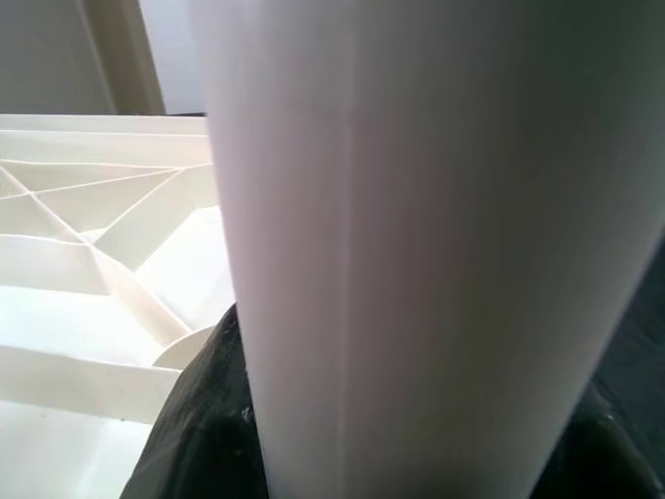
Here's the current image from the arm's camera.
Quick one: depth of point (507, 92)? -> approximately 1.5 inches
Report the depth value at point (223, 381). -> approximately 2.4 inches
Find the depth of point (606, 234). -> approximately 1.9 inches
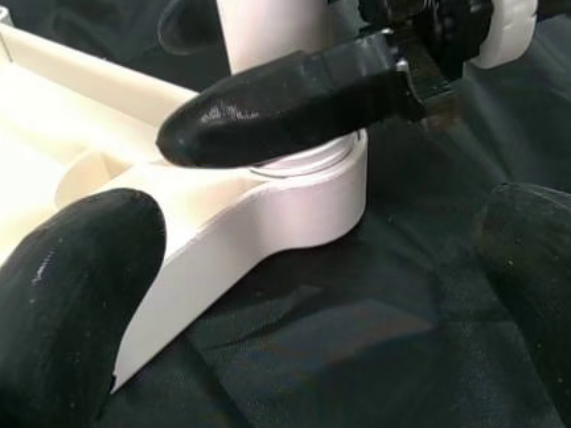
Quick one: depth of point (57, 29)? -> approximately 15.0 inches
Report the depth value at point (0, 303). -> approximately 2.4 inches
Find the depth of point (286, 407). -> approximately 6.4 inches
